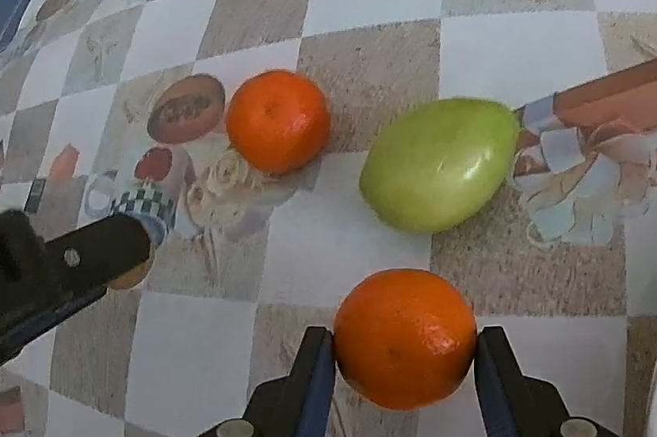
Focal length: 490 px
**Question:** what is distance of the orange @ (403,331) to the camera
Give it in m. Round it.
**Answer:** 0.11m.

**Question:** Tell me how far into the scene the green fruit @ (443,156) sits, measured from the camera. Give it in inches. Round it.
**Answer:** 6in.

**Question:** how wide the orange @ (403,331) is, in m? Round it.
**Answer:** 0.03m.

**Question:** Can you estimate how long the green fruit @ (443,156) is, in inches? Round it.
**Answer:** 2in.

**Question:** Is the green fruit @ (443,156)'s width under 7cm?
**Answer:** Yes.

